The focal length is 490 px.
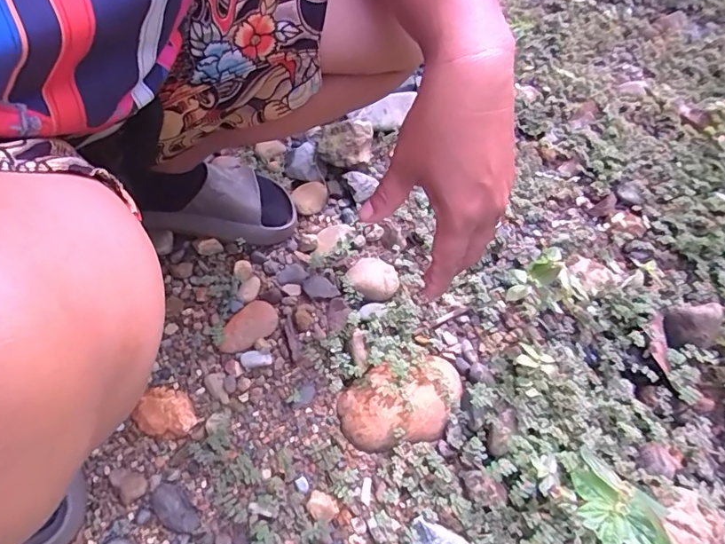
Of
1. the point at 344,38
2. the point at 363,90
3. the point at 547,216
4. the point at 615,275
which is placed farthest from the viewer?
the point at 547,216

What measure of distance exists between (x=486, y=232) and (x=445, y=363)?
0.274m

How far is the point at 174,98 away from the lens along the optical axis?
36.6 centimetres

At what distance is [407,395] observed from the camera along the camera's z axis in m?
0.510

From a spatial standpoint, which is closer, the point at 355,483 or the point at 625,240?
the point at 355,483

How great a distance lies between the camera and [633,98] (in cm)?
81.0

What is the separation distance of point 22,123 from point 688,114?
2.928 ft

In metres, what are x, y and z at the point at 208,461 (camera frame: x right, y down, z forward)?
(-0.148, 0.179, 0.479)

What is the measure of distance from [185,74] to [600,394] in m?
0.493

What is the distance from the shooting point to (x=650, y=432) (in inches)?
20.08

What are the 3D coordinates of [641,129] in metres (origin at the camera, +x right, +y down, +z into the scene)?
(0.418, -0.218, 0.763)

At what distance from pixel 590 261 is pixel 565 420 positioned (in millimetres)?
212

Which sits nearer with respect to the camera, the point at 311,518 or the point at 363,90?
the point at 363,90

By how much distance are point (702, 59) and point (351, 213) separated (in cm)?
69.6

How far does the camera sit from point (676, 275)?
61.8cm

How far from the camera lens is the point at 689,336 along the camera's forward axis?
22.53 inches

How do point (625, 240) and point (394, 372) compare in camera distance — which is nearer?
point (394, 372)

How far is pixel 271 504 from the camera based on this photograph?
1.522ft

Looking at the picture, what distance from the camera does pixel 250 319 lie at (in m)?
0.555

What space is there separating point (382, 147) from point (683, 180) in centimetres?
40.7

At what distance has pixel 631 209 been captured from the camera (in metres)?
0.693

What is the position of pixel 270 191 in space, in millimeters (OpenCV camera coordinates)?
(-121, -106, 627)

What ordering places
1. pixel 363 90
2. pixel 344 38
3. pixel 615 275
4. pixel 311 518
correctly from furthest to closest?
pixel 615 275 > pixel 311 518 > pixel 363 90 > pixel 344 38
